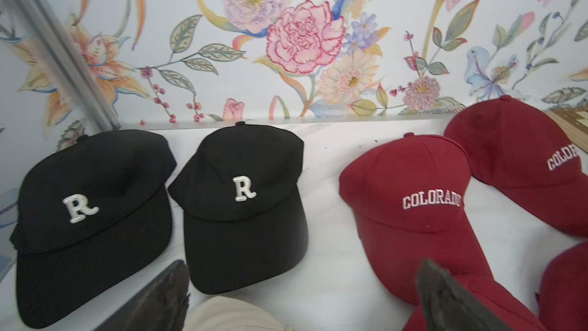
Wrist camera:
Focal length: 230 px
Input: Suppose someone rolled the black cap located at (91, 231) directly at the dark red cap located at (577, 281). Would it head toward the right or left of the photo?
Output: right
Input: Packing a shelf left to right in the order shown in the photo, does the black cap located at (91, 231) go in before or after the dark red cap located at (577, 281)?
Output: before
